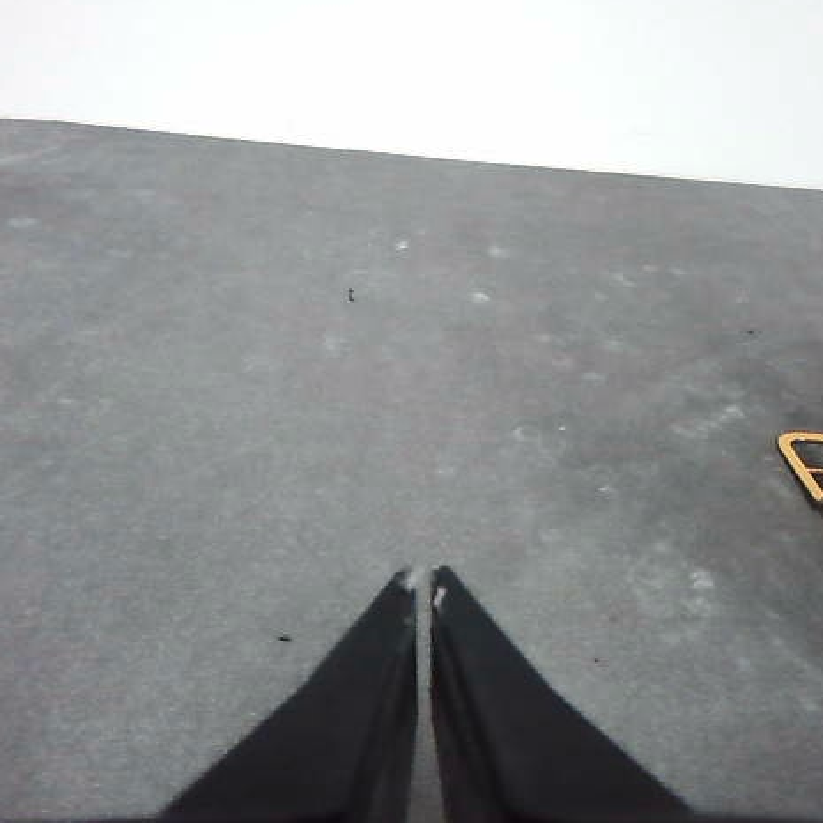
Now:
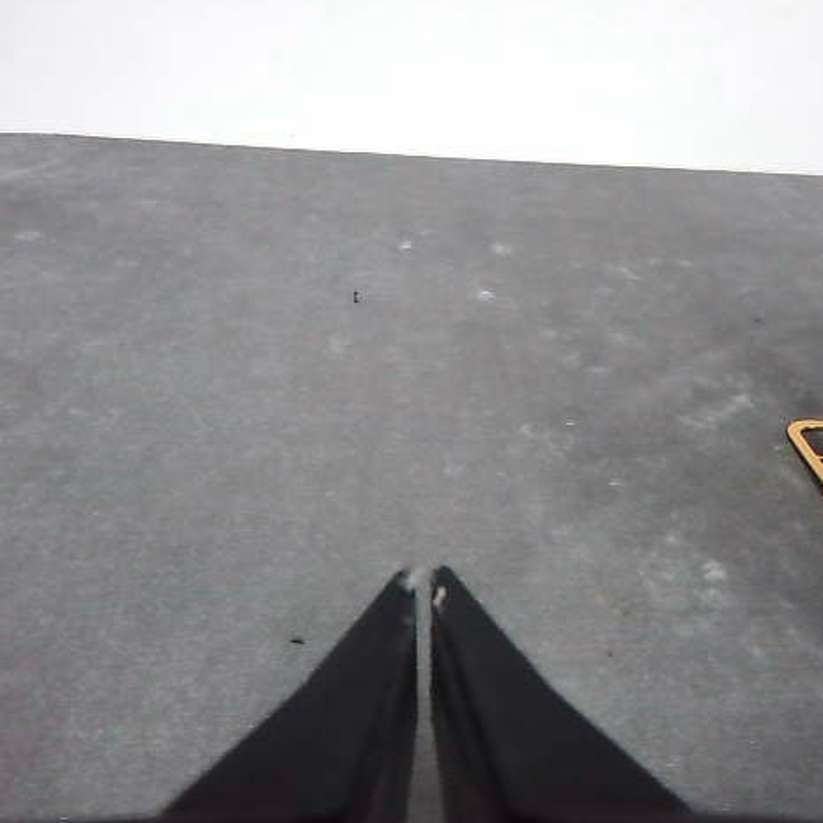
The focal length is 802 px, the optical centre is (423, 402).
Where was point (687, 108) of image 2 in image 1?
[686, 118]
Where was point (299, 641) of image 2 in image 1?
[287, 639]
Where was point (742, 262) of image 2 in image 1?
[736, 273]
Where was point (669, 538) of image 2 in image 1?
[658, 546]
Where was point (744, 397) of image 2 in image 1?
[735, 407]
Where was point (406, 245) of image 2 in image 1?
[403, 244]
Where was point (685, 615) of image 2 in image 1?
[672, 622]
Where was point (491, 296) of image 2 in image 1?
[486, 299]
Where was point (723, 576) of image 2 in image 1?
[710, 585]
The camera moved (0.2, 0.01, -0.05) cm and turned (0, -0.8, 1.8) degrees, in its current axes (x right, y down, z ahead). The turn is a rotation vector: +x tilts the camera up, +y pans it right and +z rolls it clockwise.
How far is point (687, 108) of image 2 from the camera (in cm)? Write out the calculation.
In image 1: (686, 118)
Lens distortion: small
With the camera's turn undone = (686, 118) rotated by (0, 0.8, -1.8) degrees = (689, 108)
Shift in x = 689 − 687 = 2 px, too small to triangulate
Depth ≈ 69.2 cm
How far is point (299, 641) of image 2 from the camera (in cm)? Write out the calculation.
In image 1: (287, 639)
Lens distortion: small
With the camera's turn undone = (287, 639) rotated by (0, 0.8, -1.8) degrees = (306, 642)
Shift in x = 306 − 299 = 7 px, too small to triangulate
Depth ≈ 25.9 cm
